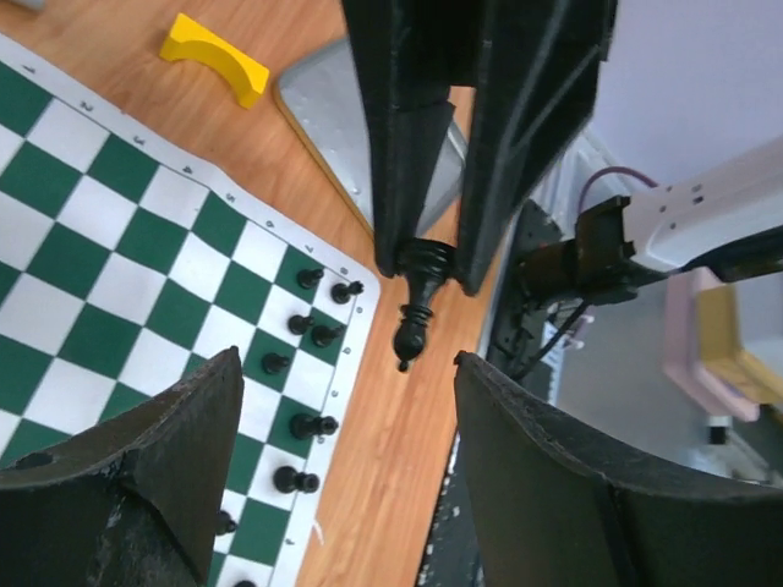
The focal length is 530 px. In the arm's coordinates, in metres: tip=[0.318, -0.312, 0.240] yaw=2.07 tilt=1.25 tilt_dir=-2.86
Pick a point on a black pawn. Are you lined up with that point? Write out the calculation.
Black pawn: at (291, 482)
Spot straight below the gripper: (144, 412)
Error right in the picture ≈ 0.102 m
Error up in the picture ≈ -0.042 m
Picture right, in the arm's axes = (cos(yaw), sin(yaw)) = (cos(2.07), sin(2.07)) = (-0.479, 0.878)
Picture up, in the arm's axes = (-sin(yaw), cos(yaw)) = (-0.878, -0.479)
Move = error right * picture right + error up * picture up = 0.102 * (-0.479, 0.878) + (-0.042) * (-0.878, -0.479) = (-0.012, 0.110) m
Target = tip + move = (0.318, -0.312) + (-0.012, 0.110) = (0.306, -0.202) m
Distance to move = sqrt((-0.012)^2 + 0.110^2) = 0.111 m
Lined up (within 0.02 m)? 0.111 >= 0.02, so no
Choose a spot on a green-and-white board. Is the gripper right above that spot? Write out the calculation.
Green-and-white board: at (56, 259)
Spot straight below the gripper: (144, 412)
Error right in the picture ≈ -0.062 m
Error up in the picture ≈ 0.086 m
Picture right, in the arm's axes = (cos(yaw), sin(yaw)) = (cos(2.07), sin(2.07)) = (-0.479, 0.878)
Picture up, in the arm's axes = (-sin(yaw), cos(yaw)) = (-0.878, -0.479)
Move = error right * picture right + error up * picture up = -0.062 * (-0.479, 0.878) + 0.086 * (-0.878, -0.479) = (-0.046, -0.096) m
Target = tip + move = (0.318, -0.312) + (-0.046, -0.096) = (0.272, -0.408) m
Distance to move = sqrt((-0.046)^2 + (-0.096)^2) = 0.106 m
Lined up (within 0.02 m)? 0.106 >= 0.02, so no
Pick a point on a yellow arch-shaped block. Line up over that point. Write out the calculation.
Yellow arch-shaped block: at (193, 43)
Spot straight below the gripper: (144, 412)
Error right in the picture ≈ -0.004 m
Error up in the picture ≈ 0.260 m
Picture right, in the arm's axes = (cos(yaw), sin(yaw)) = (cos(2.07), sin(2.07)) = (-0.479, 0.878)
Picture up, in the arm's axes = (-sin(yaw), cos(yaw)) = (-0.878, -0.479)
Move = error right * picture right + error up * picture up = -0.004 * (-0.479, 0.878) + 0.260 * (-0.878, -0.479) = (-0.226, -0.128) m
Target = tip + move = (0.318, -0.312) + (-0.226, -0.128) = (0.092, -0.440) m
Distance to move = sqrt((-0.226)^2 + (-0.128)^2) = 0.260 m
Lined up to begin with (within 0.02 m)? 0.260 >= 0.02, so no
